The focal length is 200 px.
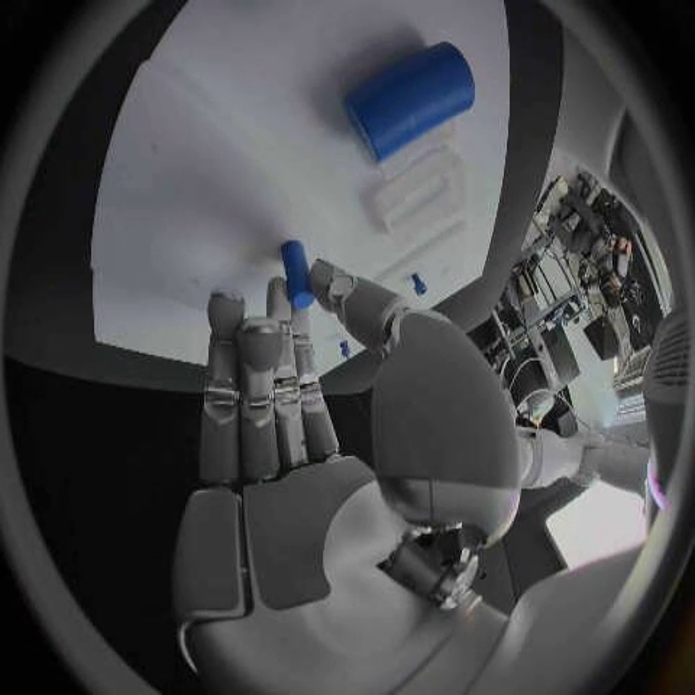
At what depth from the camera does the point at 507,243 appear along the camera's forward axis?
22.9 centimetres

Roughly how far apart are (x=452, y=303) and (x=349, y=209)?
311 millimetres

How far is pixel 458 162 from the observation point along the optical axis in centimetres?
11.1

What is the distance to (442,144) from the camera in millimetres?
97

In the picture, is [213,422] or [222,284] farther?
[222,284]

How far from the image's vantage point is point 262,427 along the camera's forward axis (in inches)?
3.24

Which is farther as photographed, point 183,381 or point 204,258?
point 183,381

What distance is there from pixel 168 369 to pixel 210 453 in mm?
229

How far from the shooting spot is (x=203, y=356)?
0.696 ft

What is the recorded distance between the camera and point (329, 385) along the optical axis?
54.3cm

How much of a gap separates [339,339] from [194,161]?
0.26 m

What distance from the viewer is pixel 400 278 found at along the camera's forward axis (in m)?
0.21

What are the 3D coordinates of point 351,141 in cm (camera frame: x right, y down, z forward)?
(0.6, -9.7, 9.0)

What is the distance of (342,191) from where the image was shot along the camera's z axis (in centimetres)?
11.6

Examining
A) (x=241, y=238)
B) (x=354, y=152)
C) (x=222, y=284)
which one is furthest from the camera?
(x=222, y=284)

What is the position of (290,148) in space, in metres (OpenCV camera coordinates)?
(-0.028, -0.088, 0.084)

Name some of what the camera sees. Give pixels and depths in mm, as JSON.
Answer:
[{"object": "small blue peg", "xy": [296, 274], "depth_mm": 118}]

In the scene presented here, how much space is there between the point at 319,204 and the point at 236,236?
60 millimetres
